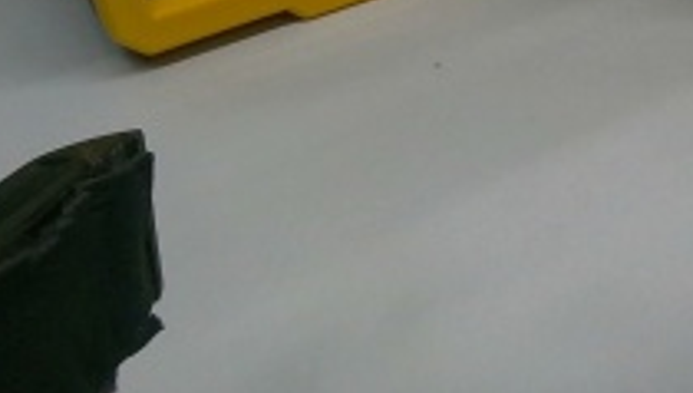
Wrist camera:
Question: So how much further back is the organizer @ (242, 11) than the spot at pixel (311, 156), then? (in centimetres) Just the number.
Answer: 4.9

Question: In this picture, how far from the camera is the spot at pixel (503, 229)? (in centimetres) Just the number.
Answer: 21.4

Question: Not the pixel distance, the real one: how far is the spot at pixel (311, 156) from the spot at pixel (503, 229)? (in centimetres) Just the number.
Answer: 7.2

Question: I'd like to know the distance between the organizer @ (242, 11) and the spot at pixel (140, 57). (in centimetres) Just the number.
Answer: 4.7

Question: Where along the depth axis is the spot at pixel (255, 123), counting from the camera? (in centimetres) Just the number.
Answer: 26.4

